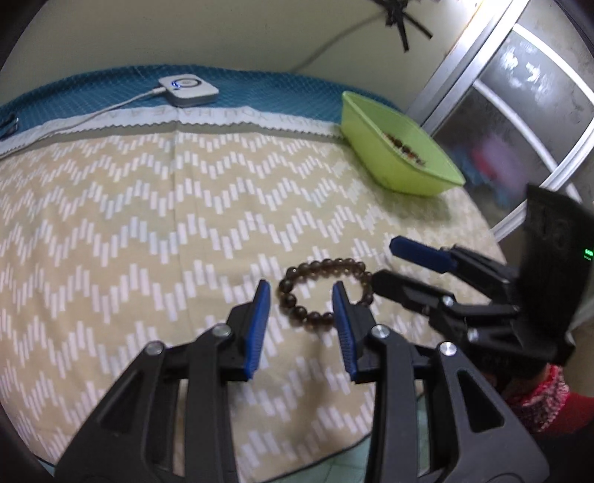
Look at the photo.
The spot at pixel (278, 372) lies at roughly 107 mm from the camera.
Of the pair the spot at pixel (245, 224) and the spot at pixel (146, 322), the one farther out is the spot at pixel (245, 224).
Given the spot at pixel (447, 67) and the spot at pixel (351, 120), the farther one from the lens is the spot at pixel (447, 67).
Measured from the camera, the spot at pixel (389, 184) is 239 mm away.
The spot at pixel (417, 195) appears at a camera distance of 275 mm.
